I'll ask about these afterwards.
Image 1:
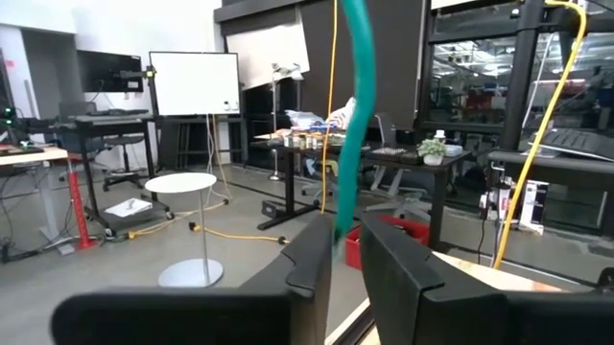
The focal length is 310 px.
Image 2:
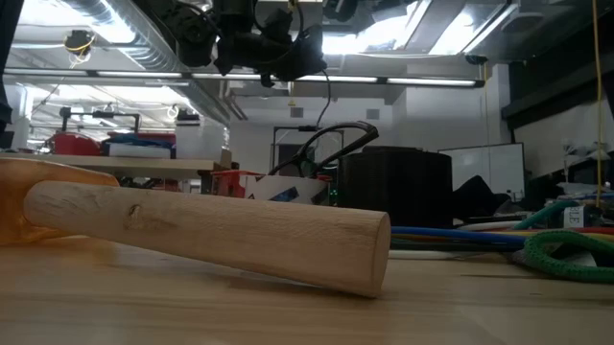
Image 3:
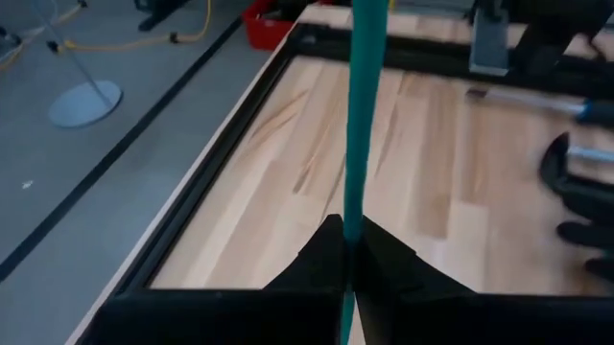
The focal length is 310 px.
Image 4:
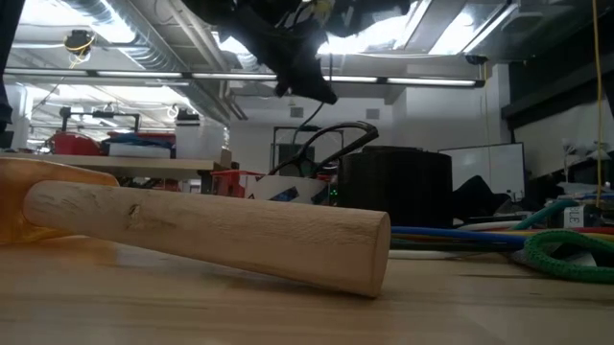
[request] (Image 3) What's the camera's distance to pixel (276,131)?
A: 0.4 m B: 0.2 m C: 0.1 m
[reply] A
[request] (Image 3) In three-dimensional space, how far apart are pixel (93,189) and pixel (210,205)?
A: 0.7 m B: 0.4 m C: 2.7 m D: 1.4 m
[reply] D
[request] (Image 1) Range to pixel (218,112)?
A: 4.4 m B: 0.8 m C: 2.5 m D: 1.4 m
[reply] A
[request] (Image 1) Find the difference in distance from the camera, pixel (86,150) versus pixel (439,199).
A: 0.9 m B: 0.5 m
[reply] B
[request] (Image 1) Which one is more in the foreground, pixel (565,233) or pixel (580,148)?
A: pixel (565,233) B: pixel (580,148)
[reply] B
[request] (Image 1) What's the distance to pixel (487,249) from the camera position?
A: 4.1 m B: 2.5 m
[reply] B
